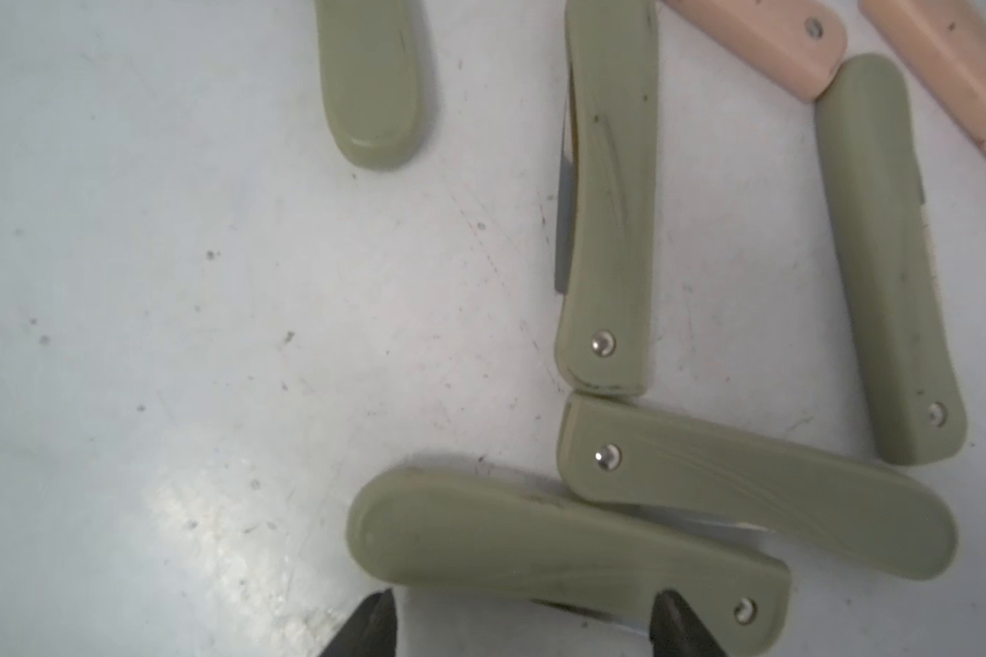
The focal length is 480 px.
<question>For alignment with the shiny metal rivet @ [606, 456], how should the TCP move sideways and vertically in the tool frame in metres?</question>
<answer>Right 0.018 metres, up 0.019 metres.</answer>
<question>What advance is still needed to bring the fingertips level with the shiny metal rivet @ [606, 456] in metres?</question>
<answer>Roughly 0.024 metres.</answer>
